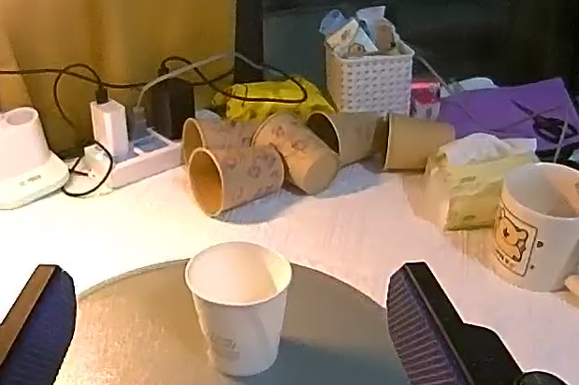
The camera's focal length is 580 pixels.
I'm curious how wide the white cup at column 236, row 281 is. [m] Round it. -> I'd put it at 0.06m.
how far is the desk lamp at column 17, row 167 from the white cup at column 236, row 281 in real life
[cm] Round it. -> Approximately 35cm.
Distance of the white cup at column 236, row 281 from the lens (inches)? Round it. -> 16in from the camera.
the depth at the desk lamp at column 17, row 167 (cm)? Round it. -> The camera is 65cm from the desk lamp at column 17, row 167.
